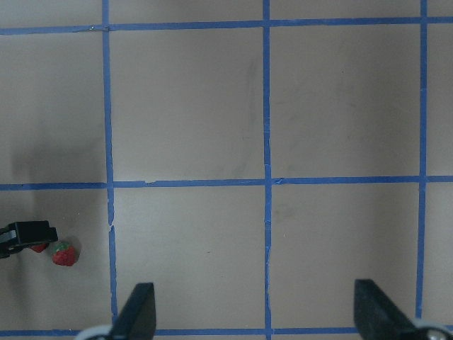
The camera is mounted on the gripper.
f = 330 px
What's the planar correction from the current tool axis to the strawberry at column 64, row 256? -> 10.1in to the left / 4.0in down
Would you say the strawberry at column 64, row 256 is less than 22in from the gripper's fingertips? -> yes
